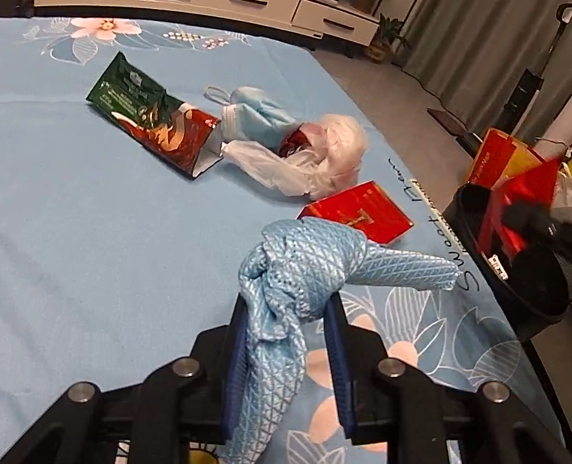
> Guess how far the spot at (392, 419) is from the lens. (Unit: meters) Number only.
0.06
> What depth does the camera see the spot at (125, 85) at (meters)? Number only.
0.26
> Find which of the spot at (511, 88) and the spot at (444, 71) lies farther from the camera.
spot at (444, 71)
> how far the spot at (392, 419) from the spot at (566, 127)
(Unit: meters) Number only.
1.97
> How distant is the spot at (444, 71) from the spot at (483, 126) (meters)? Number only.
0.55
